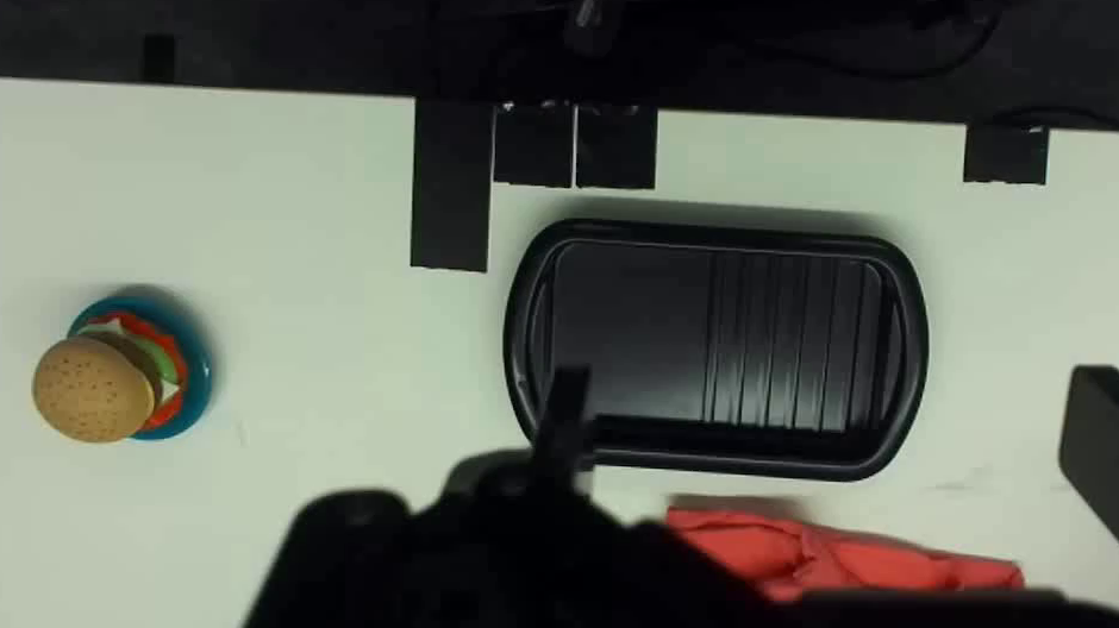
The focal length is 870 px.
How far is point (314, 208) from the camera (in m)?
0.56
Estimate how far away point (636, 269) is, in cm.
55.0
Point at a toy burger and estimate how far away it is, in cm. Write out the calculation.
Location: (123, 377)
Edges: (121, 296), (121, 439)
Size in pixels = 439 - 296 = 143 px
True size ≈ 9.4 cm
Distance = focal length * true size / size in pixels = 870 * 9.4 / 143 = 57.2 cm
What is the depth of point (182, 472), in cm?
59.4
